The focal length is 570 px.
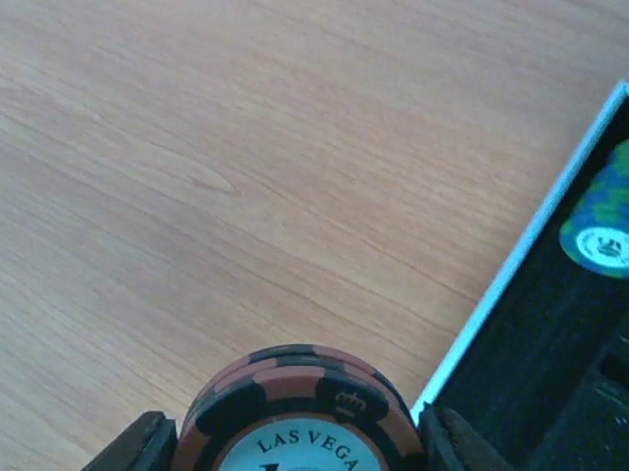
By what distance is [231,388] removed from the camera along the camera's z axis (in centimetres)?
8.4

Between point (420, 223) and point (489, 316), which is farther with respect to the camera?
point (420, 223)

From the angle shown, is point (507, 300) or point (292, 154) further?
point (292, 154)

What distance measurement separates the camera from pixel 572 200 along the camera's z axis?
257 mm

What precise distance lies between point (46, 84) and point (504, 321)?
312 millimetres

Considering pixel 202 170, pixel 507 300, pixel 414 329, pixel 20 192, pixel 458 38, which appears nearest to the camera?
pixel 507 300

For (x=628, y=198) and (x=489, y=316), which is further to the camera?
(x=489, y=316)

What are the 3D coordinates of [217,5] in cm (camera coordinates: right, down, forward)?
(-5.9, -14.0, 34.1)

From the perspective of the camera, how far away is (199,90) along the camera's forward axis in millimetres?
333

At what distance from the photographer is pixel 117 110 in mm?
344

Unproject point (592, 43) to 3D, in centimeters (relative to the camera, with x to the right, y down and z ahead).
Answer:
(13.7, -9.5, 28.4)

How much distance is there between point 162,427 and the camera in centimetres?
8.1

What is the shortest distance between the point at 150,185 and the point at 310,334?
13.0 centimetres

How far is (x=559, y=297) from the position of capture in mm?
259

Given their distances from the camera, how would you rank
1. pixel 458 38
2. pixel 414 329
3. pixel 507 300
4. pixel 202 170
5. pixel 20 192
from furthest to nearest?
pixel 20 192, pixel 202 170, pixel 458 38, pixel 414 329, pixel 507 300

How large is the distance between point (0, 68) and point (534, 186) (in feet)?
1.133

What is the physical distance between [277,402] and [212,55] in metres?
0.290

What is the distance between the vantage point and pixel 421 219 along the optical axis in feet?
0.948

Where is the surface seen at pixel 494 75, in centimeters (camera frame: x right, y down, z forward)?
(9.2, -8.2, 29.3)

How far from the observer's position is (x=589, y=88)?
0.280m

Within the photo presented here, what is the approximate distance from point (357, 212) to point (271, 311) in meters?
0.069

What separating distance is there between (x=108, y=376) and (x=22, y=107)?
0.615 feet

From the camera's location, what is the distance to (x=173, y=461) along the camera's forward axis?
83 millimetres
